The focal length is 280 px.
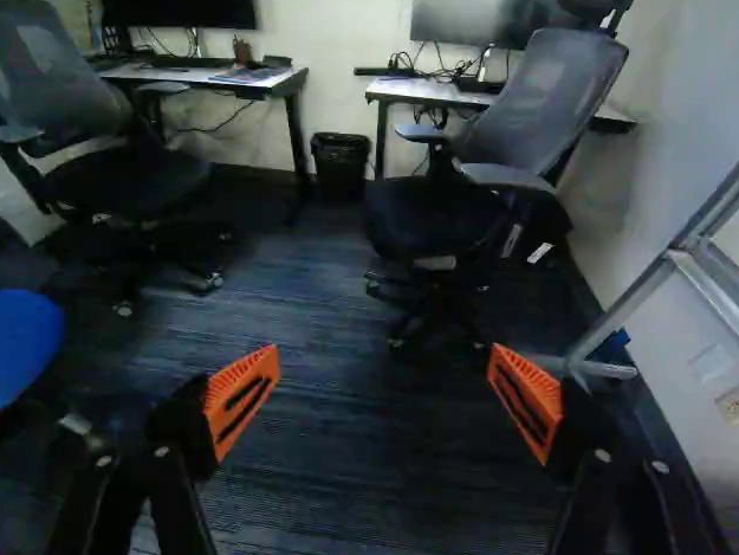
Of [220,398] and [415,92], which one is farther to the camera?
[415,92]

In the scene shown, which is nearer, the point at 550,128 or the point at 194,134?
the point at 550,128

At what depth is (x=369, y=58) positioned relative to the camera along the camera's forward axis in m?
1.64

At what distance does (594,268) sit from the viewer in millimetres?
1405

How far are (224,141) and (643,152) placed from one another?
8.023ft

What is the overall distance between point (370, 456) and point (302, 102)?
200.0cm

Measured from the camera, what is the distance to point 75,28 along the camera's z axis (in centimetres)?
148.7

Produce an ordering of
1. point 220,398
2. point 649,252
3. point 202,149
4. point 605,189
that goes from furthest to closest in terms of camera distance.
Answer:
point 202,149
point 605,189
point 649,252
point 220,398

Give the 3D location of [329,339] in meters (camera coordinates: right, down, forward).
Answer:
(-0.176, 0.270, 1.229)

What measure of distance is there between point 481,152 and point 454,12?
3.084 feet

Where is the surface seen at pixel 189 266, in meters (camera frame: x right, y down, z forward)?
(-0.894, -0.051, 1.427)

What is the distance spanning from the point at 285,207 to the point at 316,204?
212 mm

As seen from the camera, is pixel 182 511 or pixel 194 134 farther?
pixel 194 134

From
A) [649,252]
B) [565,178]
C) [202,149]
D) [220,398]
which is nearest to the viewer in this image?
[220,398]

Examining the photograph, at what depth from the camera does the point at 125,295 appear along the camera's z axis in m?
1.30

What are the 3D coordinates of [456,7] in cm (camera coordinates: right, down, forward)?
(41.9, -129.1, 136.1)

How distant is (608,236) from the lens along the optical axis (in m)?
1.33

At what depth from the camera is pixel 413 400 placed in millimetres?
1041

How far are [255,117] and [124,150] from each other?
92.8 cm

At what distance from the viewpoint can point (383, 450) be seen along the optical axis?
0.92 meters

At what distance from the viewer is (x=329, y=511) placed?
79.8 cm

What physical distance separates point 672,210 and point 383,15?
1.62 m

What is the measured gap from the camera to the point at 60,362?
1.08 metres
